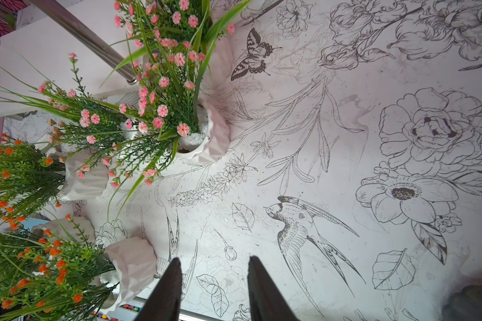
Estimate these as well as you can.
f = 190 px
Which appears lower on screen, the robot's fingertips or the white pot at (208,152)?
The robot's fingertips.
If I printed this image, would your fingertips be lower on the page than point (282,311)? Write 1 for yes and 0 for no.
0.
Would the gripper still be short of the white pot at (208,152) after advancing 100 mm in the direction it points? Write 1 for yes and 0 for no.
1
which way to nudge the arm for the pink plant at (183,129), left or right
Left.
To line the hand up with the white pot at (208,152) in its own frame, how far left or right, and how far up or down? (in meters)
Left by 0.010 m / down by 0.021 m.
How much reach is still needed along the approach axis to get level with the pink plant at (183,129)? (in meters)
0.106 m.
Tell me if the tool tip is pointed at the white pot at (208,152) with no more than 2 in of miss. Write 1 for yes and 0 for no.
1
